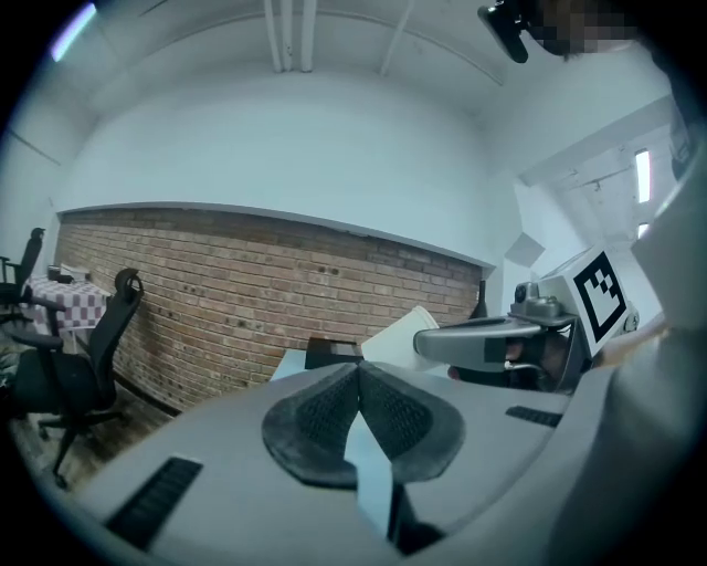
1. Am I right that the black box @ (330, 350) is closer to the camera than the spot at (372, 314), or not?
yes
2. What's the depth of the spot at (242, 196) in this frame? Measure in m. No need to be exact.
The depth is 0.68 meters.
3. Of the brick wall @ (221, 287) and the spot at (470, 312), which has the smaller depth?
The brick wall @ (221, 287) is closer to the camera.
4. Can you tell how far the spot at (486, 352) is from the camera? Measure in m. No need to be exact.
It's roughly 0.10 meters from the lens.
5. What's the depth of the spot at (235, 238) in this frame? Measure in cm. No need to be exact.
Looks like 79 centimeters.
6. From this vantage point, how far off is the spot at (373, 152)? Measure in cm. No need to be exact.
82 centimeters from the camera.
